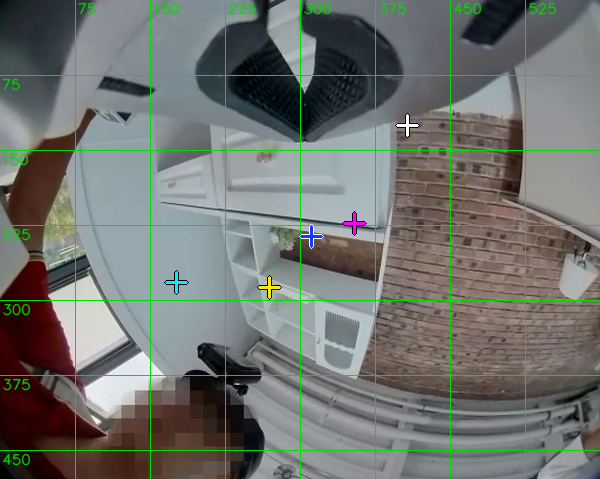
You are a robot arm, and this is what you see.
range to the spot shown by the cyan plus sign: 116.6 cm.
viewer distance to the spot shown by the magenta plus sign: 24.6 cm.
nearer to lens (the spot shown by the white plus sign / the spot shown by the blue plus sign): The spot shown by the white plus sign.
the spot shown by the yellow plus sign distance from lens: 105.3 cm.
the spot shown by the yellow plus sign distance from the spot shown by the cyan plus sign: 77.0 cm.
